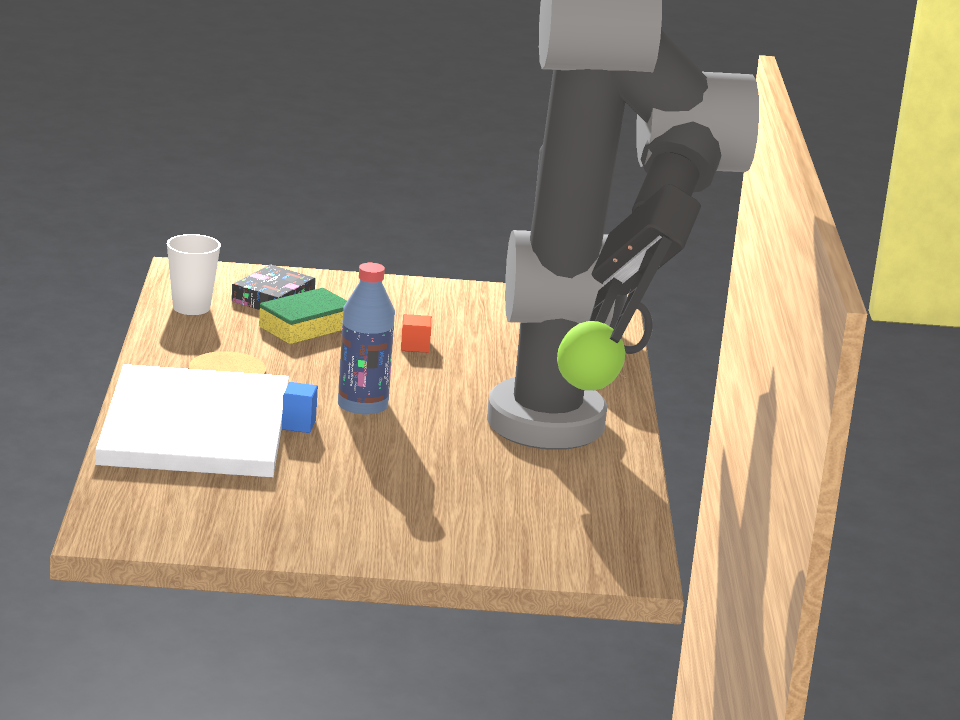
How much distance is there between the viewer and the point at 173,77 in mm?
6241

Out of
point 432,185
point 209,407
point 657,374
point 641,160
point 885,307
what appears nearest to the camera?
point 641,160

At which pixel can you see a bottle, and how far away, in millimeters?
(366,344), 2852 millimeters

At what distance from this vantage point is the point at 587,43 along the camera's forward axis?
2548 millimetres

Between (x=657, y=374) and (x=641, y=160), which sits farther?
(x=657, y=374)

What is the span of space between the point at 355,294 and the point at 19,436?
1625 millimetres

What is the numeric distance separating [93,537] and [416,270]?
2.650 metres

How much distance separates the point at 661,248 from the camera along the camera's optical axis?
2502 millimetres

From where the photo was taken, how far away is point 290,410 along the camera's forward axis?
111.10 inches

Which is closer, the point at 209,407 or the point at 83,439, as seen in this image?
the point at 209,407

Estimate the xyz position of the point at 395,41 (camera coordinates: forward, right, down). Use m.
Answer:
(6.684, -0.234, -0.881)

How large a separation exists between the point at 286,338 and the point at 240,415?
0.861 ft

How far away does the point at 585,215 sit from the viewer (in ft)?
8.909

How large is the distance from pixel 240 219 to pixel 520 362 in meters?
2.596

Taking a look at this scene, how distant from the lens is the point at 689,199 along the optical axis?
2540 mm

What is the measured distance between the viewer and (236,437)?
2.761 metres

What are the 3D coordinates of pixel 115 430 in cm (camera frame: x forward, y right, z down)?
(275.3, -41.5, 8.0)

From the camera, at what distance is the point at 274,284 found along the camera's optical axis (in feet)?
10.386

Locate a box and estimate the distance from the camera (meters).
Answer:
(193,421), 2.789 meters
